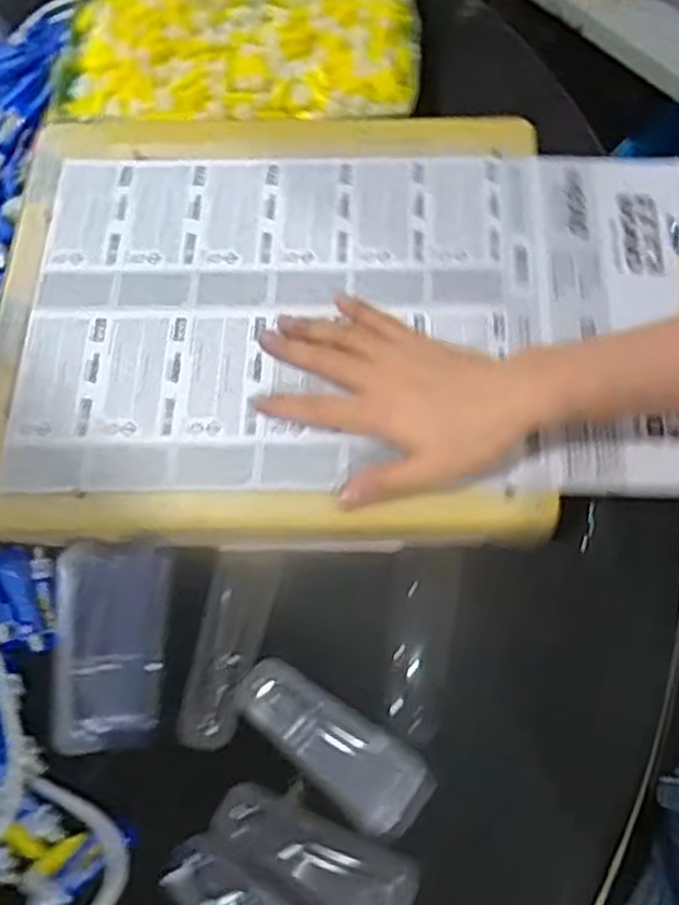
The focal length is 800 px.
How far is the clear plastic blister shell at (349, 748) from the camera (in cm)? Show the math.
Edge pixels: (239, 685), (419, 813)
Real size ≈ 12.1 cm
Size in pixels = √((419 − 239)² + (813 − 685)²) = 221 px
Distance from the camera = focal length × real size ÷ size in pixels = 800 × 12.1 ÷ 221 = 43.8 cm
